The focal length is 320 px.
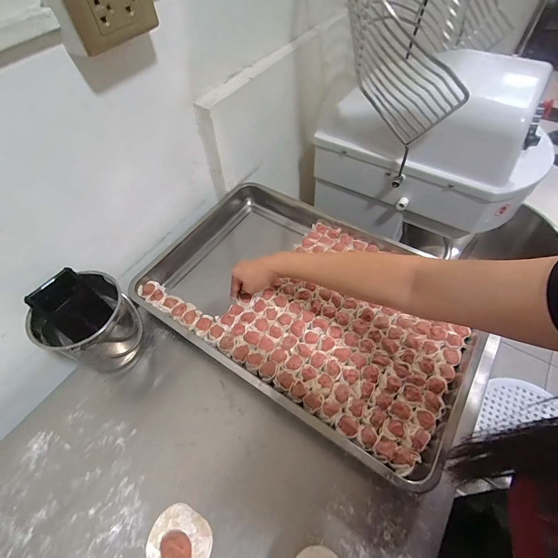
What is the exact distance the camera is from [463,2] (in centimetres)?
77.0

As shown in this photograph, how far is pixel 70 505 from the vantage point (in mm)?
443

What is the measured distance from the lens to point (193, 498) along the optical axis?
44.7 centimetres

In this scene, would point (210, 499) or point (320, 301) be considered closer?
point (210, 499)

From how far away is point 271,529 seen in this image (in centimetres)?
42.6

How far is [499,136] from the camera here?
24.47 inches

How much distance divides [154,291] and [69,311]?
14.2cm

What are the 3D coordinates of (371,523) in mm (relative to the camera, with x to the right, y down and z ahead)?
(121, 321, 418)

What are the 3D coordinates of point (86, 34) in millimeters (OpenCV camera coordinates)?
(-226, -286, 373)

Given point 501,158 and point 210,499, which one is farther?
point 501,158

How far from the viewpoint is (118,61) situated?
460 millimetres

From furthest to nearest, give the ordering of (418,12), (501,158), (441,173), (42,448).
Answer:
1. (418,12)
2. (441,173)
3. (501,158)
4. (42,448)

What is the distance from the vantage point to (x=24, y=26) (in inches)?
14.09

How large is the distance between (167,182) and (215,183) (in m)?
0.13

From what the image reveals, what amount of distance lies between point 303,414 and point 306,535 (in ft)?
0.48

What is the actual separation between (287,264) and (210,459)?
313mm

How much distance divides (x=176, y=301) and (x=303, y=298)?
241 mm

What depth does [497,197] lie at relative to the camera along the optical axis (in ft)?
2.24

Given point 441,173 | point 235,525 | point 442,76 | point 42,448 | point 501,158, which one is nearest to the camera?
point 235,525

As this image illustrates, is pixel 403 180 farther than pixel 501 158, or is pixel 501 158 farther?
pixel 403 180

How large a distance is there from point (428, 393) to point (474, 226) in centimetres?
46.5

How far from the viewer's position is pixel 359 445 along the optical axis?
1.482ft

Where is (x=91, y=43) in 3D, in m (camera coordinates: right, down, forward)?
(-0.225, -0.282, 0.382)
